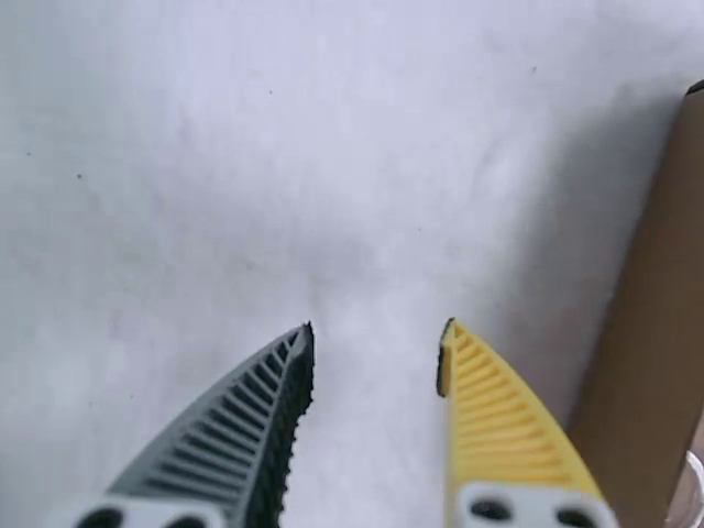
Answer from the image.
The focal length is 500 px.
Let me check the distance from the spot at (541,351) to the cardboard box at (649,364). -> Roughly 33 mm.
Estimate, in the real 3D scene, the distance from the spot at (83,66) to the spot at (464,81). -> Roughly 116 mm.
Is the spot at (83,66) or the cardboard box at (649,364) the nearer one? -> The cardboard box at (649,364).
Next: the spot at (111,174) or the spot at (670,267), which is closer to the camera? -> The spot at (670,267).
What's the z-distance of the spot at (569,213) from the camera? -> Roughly 153 mm.
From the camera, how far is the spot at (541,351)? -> Roughly 154 mm.
